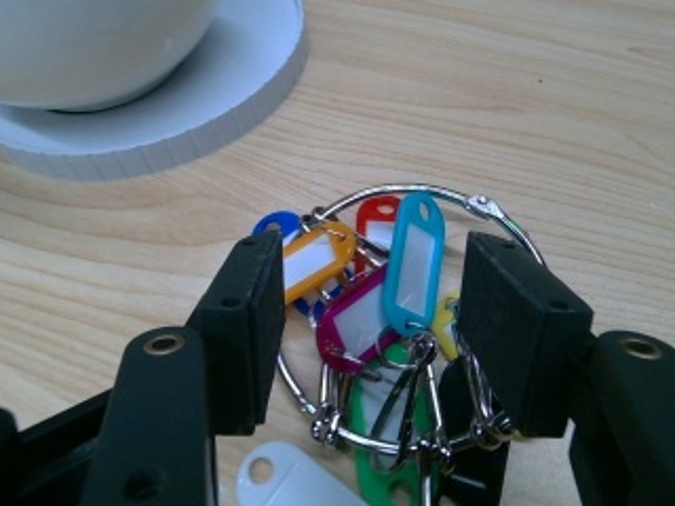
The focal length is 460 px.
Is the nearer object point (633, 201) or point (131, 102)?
point (633, 201)

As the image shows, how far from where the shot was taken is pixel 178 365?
0.06 metres

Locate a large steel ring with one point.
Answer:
(410, 188)

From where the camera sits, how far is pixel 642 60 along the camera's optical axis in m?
0.22

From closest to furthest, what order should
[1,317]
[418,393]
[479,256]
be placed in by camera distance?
[479,256]
[418,393]
[1,317]

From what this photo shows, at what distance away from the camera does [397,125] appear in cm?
20.1

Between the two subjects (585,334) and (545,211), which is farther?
(545,211)

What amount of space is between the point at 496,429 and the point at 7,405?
14.5cm

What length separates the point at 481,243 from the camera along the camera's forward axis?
0.10 meters

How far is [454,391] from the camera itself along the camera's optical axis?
4.76 inches

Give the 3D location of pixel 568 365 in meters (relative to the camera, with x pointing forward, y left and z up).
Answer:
(0.073, -0.037, -0.018)

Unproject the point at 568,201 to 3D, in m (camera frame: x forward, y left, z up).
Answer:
(0.175, -0.088, 0.020)

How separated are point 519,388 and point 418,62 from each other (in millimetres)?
188

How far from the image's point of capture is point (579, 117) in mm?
199

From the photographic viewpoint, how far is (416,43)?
23.3 centimetres

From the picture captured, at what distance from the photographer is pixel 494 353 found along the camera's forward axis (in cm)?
8.6

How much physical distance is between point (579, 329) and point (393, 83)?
172mm

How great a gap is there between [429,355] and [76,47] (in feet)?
0.48
